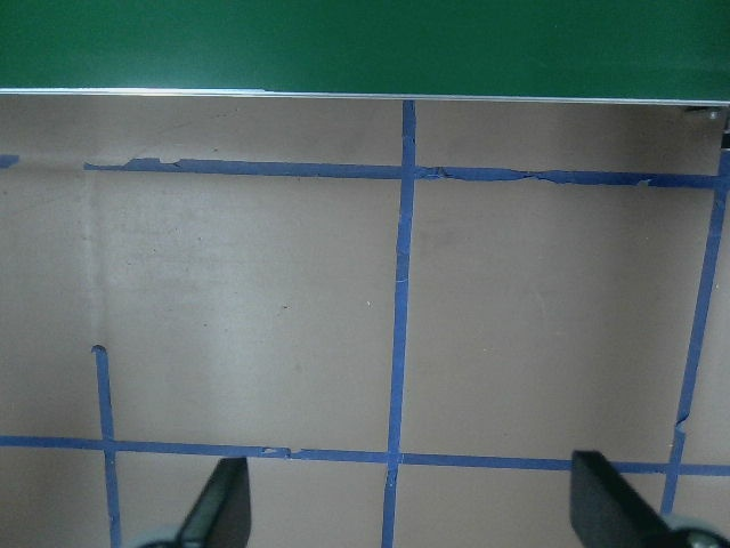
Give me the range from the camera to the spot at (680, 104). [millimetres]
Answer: 322 millimetres
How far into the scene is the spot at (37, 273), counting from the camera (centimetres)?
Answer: 42.9 centimetres
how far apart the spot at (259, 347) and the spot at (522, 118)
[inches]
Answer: 10.8 inches
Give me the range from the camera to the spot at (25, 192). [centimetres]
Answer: 41.5 centimetres
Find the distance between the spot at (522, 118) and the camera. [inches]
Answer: 15.5 inches
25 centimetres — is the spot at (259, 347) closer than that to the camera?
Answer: nope
